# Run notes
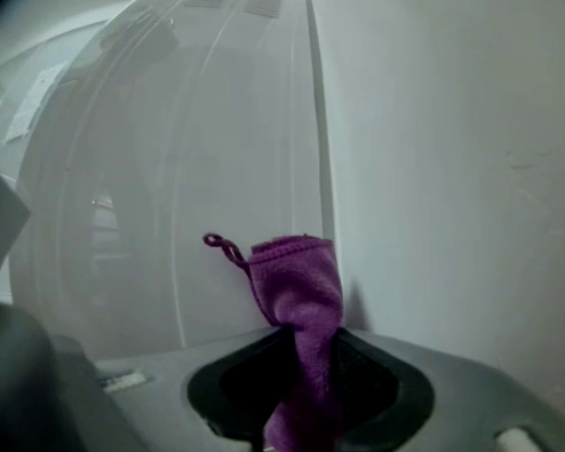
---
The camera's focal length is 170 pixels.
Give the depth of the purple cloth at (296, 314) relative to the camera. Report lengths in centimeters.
9.3 centimeters
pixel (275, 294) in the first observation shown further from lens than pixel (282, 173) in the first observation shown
No
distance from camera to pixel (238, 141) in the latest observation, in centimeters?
13.0 centimeters
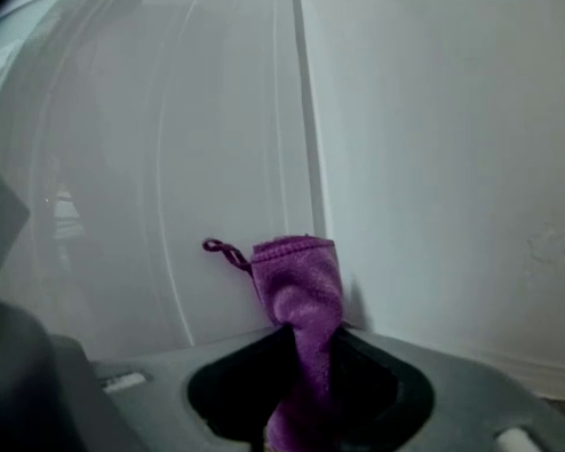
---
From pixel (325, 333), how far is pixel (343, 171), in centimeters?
11.8 centimeters
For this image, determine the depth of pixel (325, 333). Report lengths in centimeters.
8.6 centimeters
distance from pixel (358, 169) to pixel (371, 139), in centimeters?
2.4 centimeters
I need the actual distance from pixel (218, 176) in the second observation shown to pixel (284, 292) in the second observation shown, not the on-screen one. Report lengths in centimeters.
8.9 centimeters
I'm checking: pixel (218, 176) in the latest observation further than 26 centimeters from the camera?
No
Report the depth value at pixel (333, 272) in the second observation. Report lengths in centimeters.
10.2 centimeters
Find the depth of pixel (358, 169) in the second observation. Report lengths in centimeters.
11.8 centimeters
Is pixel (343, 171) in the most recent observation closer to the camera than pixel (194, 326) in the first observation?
No
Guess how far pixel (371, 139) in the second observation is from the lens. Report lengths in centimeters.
10.6 centimeters
